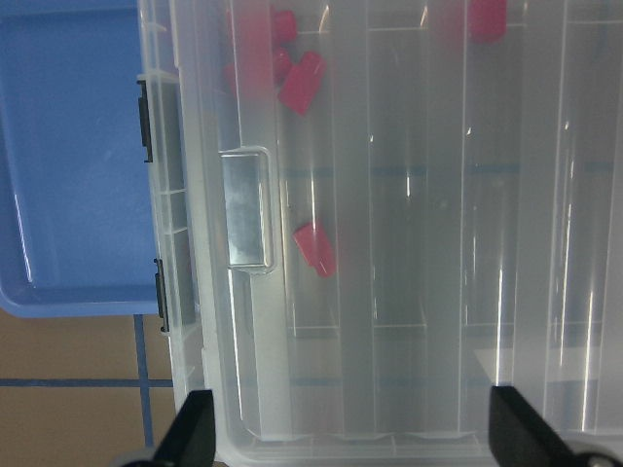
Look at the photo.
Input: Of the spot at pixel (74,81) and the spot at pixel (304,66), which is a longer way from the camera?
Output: The spot at pixel (74,81).
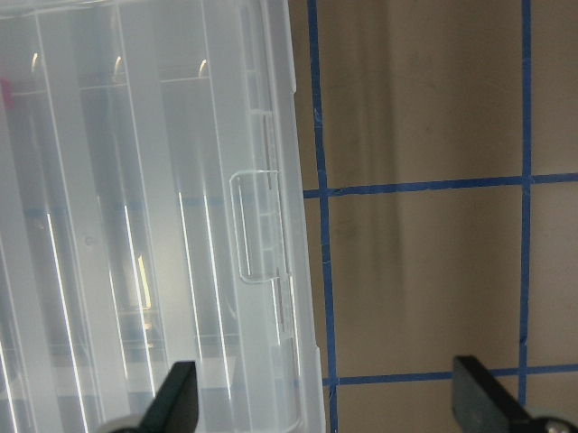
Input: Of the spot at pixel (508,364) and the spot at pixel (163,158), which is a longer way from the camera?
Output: The spot at pixel (508,364).
